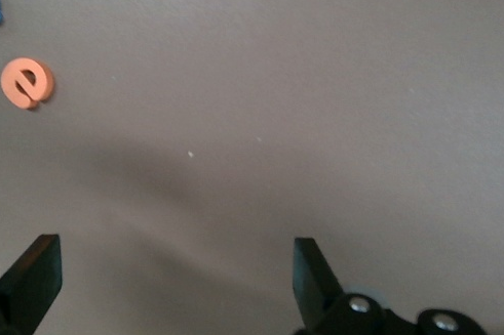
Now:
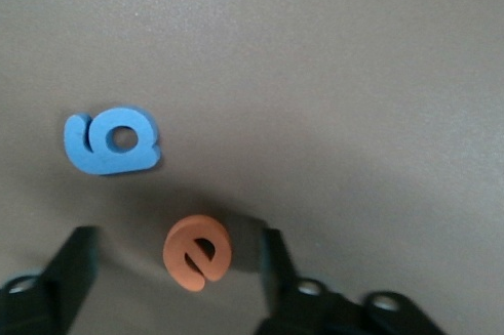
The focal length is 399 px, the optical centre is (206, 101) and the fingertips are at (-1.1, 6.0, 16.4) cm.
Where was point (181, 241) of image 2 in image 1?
[12, 72]
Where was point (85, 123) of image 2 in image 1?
out of view
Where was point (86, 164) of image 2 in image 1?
out of view
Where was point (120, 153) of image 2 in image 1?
out of view
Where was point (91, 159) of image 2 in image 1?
out of view
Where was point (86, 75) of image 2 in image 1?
out of view
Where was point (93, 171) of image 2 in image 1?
out of view
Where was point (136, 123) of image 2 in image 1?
out of view
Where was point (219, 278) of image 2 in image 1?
[39, 97]
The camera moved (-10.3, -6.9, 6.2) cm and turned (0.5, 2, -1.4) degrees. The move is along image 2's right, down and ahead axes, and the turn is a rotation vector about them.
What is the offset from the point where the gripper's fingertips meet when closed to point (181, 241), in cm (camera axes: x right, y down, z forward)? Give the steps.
Match in image 1: (12, 72)
Lens distortion: small
With the camera's turn undone = (12, 72) rotated by (-0.5, -2, 1.4) degrees = (-5, 70)
Shift in x = -5 − 181 = -186 px
Pixels from centre = -5 − 206 = -211 px
Depth = (focal length × move right − pixels from centre × move ahead) ÷ shift = (399 × (-10.3) − (-211) × 6.2) ÷ (-186) = (-4109.7 − (-1308.2)) ÷ (-186) = -2801.5 ÷ (-186) = 15.1 cm
Right of the camera = (x − centre x) × depth ÷ focal length = (181 − 206) × 15.1 ÷ 399 = -0.9 cm
Down from the camera = (y − centre y) × depth ÷ focal length = (241 − 101) × 15.1 ÷ 399 = 5.3 cm
Offset = (right, down, depth) − fingertips = (-0.9, 5.3, 15.1) − (-1.1, 6.0, 16.4) = (0.2, -0.7, -1.3) cm
Would closing now pinch that exact spot? yes
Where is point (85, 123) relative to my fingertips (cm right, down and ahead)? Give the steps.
Match in image 1: out of view, so can't triangulate
Estimated depth ≈ 14.6 cm
Right of the camera = (x − centre x) × depth ÷ focal length = (85 − 206) × 14.6 ÷ 399 = -4.4 cm
Down from the camera = (y − centre y) × depth ÷ focal length = (123 − 101) × 14.6 ÷ 399 = 0.8 cm
Offset = (right, down, depth) − fingertips = (-4.4, 0.8, 14.6) − (-1.1, 6.0, 16.4) = (-3.3, -5.2, -1.8) cm
Would closing now pinch that exact spot? no
